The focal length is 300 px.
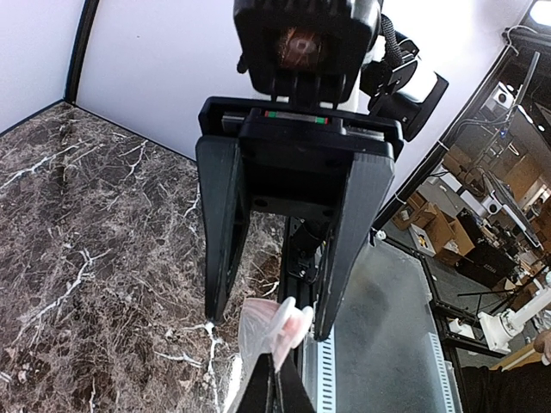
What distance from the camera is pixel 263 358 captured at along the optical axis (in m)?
0.084

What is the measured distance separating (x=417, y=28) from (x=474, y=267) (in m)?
3.458

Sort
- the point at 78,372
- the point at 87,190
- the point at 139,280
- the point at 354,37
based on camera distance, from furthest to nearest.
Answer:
the point at 87,190
the point at 139,280
the point at 78,372
the point at 354,37

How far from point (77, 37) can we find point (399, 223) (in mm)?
3216

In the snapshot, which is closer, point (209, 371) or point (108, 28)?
point (209, 371)

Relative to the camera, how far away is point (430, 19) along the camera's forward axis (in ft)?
1.711

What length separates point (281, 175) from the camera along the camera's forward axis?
0.522ft

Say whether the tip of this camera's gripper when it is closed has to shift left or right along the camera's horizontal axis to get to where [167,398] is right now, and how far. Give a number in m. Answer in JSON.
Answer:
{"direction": "left", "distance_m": 0.135}

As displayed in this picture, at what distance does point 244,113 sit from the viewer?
14.1cm

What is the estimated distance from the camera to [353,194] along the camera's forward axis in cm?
11.7

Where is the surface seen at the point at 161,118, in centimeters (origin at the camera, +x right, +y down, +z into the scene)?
(-29.2, -24.4, 74.7)

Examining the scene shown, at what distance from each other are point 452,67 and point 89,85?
98.5 centimetres

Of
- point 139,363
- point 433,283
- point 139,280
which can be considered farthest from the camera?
point 433,283

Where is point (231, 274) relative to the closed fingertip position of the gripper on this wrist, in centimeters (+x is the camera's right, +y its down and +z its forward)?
(-2.0, -2.3, 4.3)

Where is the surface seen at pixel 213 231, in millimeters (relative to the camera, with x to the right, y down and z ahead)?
(-22, 9, 119)

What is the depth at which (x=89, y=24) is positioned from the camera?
589 mm

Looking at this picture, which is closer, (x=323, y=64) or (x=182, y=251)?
(x=323, y=64)

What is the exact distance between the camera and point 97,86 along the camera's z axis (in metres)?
0.705

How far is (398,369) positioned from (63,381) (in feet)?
2.012

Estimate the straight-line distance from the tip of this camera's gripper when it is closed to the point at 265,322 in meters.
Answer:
0.016

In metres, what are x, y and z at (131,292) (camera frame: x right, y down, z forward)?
(-0.210, 0.129, 0.408)

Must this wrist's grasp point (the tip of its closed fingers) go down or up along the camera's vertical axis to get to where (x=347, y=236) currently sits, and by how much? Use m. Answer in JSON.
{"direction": "up", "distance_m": 0.043}

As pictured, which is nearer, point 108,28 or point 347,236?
point 347,236

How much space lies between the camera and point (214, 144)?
0.414 feet

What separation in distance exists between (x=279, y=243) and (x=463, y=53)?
659 millimetres

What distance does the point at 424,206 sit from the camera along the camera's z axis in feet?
9.683

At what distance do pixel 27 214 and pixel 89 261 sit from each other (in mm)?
149
